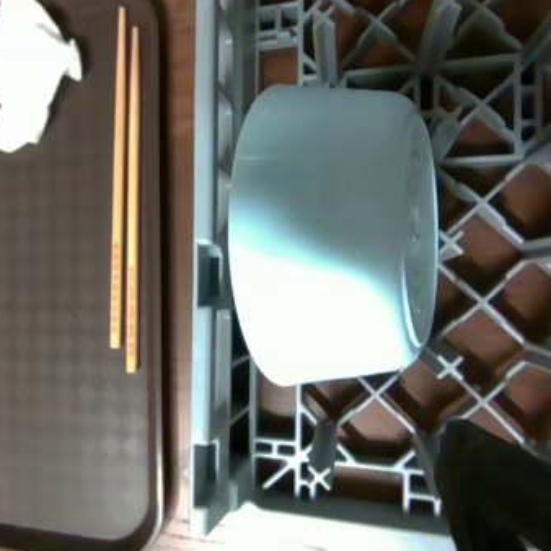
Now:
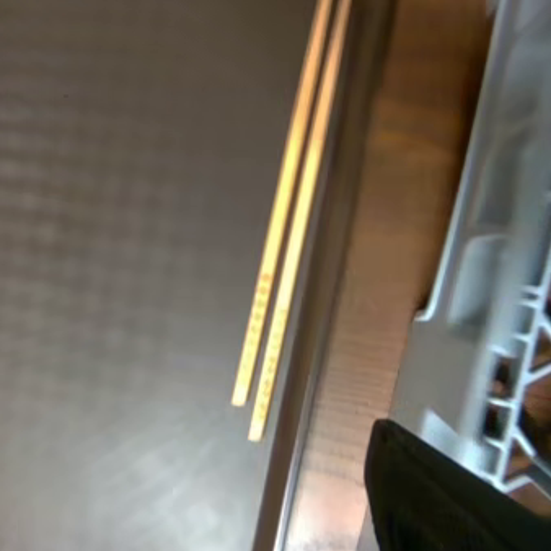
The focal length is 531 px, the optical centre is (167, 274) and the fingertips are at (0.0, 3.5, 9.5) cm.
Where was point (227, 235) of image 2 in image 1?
[87, 222]
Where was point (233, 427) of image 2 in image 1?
[115, 366]
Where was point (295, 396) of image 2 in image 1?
[154, 333]
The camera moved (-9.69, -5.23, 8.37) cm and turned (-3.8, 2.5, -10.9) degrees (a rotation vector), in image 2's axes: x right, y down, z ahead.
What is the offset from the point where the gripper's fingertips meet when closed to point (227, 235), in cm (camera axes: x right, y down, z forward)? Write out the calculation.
Match in image 1: (87, 222)
Lens distortion: small
Corrected for the turn = (87, 222) rotated by (3.8, -2.5, 10.9) degrees = (77, 169)
Parallax in x = 77 - 227 = -150 px
Pixels from centre = 77 - 167 = -90 px
Depth = (focal length * move right - pixels from centre * move ahead) / parallax = (531 * (-9.69) - (-90) * 8.37) / (-150) = (-5145.39 - (-753.3)) / (-150) = -4392.09 / (-150) = 29.3 cm
Right of the camera = (x - centre x) * depth / focal length = (227 - 167) * 29.3 / 531 = 3.3 cm
Down from the camera = (y - centre y) * depth / focal length = (235 - 274) * 29.3 / 531 = -2.2 cm
From the fingertips = (right, down, depth) - fingertips = (3.3, -2.2, 29.3) - (0.0, 3.5, 9.5) = (3.3, -5.7, 19.8) cm
Is that point where the fingertips would close? no
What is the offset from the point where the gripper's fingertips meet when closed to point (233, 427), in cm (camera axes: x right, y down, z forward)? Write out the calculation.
Match in image 1: (115, 366)
Lens distortion: small
Corrected for the turn = (115, 366) rotated by (3.8, -2.5, 10.9) degrees = (79, 317)
Parallax in x = 79 - 233 = -154 px
Pixels from centre = 79 - 167 = -88 px
Depth = (focal length * move right - pixels from centre * move ahead) / parallax = (531 * (-9.69) - (-88) * 8.37) / (-154) = (-5145.39 - (-736.56)) / (-154) = -4408.83 / (-154) = 28.6 cm
Right of the camera = (x - centre x) * depth / focal length = (233 - 167) * 28.6 / 531 = 3.6 cm
Down from the camera = (y - centre y) * depth / focal length = (427 - 274) * 28.6 / 531 = 8.2 cm
From the fingertips = (right, down, depth) - fingertips = (3.6, 8.2, 28.6) - (0.0, 3.5, 9.5) = (3.6, 4.7, 19.1) cm
Is that point where the fingertips would close? no
